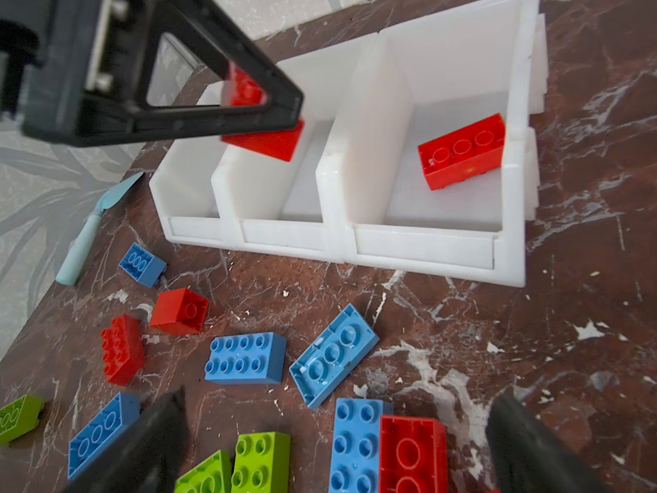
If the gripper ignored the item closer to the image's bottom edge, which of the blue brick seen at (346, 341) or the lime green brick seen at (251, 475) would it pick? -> the blue brick
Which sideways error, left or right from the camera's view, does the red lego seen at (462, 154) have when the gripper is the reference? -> right
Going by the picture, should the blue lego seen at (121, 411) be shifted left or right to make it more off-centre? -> left
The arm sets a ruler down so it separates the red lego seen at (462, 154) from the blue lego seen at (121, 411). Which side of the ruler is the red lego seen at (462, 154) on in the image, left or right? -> right
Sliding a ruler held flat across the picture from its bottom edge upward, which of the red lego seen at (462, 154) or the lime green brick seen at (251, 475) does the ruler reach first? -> the lime green brick
